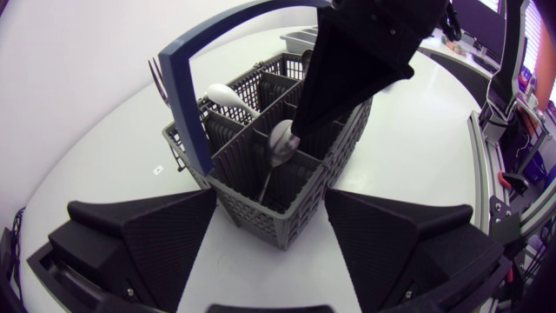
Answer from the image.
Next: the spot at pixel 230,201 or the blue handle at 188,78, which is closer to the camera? the blue handle at 188,78
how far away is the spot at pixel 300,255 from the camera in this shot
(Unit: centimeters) 19.4 cm
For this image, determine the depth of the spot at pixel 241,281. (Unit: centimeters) 17.6 cm
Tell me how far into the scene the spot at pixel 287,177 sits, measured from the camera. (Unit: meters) 0.177 m
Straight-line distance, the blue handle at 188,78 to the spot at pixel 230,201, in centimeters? 9.4 cm
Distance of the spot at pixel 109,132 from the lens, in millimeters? 389 mm
